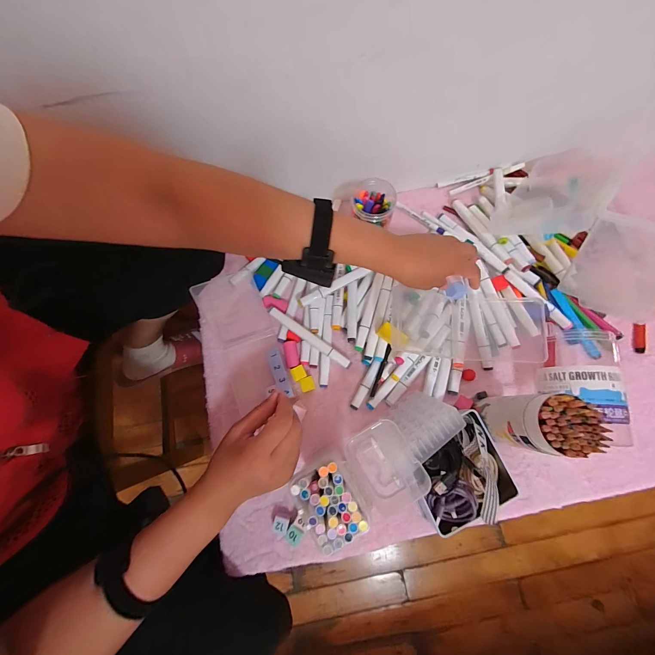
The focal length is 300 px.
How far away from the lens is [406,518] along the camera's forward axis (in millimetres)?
422

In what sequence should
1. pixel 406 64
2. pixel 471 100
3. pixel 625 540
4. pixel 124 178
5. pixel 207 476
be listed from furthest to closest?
pixel 625 540
pixel 471 100
pixel 406 64
pixel 207 476
pixel 124 178

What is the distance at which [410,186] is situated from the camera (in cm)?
54.0

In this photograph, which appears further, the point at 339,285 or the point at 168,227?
the point at 339,285

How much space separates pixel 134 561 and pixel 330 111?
1.881ft

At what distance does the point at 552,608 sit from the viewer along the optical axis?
0.801 meters

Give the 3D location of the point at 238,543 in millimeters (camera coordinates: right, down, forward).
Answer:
(-125, 303, 419)

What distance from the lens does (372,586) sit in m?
0.822

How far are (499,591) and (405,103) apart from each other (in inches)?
45.31

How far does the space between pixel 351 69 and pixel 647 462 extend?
66.7cm

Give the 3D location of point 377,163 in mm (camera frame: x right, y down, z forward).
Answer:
(80, -261, 476)

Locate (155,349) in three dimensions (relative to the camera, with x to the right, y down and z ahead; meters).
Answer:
(-0.388, 0.050, 0.672)

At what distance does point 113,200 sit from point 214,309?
27.1 cm

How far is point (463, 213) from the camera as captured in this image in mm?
525

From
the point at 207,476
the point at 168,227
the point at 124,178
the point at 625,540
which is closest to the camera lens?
the point at 124,178

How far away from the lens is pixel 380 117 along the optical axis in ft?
1.357

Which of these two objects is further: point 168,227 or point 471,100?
point 471,100

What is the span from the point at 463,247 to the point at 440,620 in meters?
0.963

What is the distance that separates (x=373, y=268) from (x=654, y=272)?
0.523m

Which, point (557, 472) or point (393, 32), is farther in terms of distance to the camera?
point (557, 472)

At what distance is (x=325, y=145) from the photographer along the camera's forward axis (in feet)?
1.500

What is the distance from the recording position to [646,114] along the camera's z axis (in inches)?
19.17

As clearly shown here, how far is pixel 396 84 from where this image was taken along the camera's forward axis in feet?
1.236
